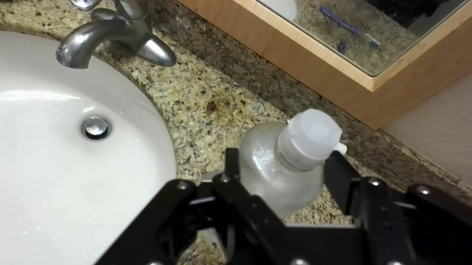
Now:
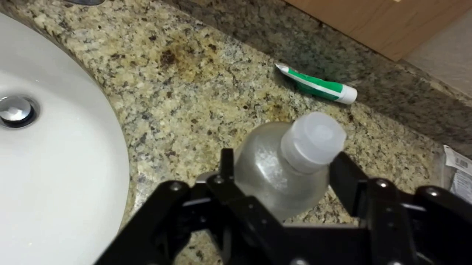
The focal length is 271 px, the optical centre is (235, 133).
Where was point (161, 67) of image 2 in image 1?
[206, 113]
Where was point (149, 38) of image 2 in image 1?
[201, 92]
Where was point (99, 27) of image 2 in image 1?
[170, 81]
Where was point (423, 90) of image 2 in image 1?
[396, 154]
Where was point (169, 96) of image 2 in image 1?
[208, 133]
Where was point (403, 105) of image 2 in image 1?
[383, 163]
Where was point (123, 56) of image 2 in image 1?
[182, 102]
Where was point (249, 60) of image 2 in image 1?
[268, 114]
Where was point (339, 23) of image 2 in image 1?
[334, 98]
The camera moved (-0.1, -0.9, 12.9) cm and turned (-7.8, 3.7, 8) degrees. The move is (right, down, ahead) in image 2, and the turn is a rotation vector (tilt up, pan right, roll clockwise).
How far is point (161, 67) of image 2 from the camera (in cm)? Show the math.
Match in image 1: (206, 113)
Lens distortion: small
Corrected for the turn = (206, 113) rotated by (7.8, -3.7, -8) degrees = (182, 81)
Shift in x = 182 - 161 = 21 px
Pixels from centre = 182 - 235 = -53 px
Depth = (focal length * move right - pixels from centre * move ahead) / shift = (271 * (-0.1) - (-53) * 12.9) / 21 = (-27.1 - (-683.7)) / 21 = 656.6 / 21 = 31.3 cm
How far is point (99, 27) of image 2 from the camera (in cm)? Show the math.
Match in image 1: (170, 81)
Lens distortion: small
Corrected for the turn = (170, 81) rotated by (7.8, -3.7, -8) degrees = (139, 52)
Shift in x = 139 - 99 = 40 px
Pixels from centre = 139 - 235 = -96 px
Depth = (focal length * move right - pixels from centre * move ahead) / shift = (271 * (-0.1) - (-96) * 12.9) / 40 = (-27.1 - (-1238.4)) / 40 = 1211.3 / 40 = 30.3 cm
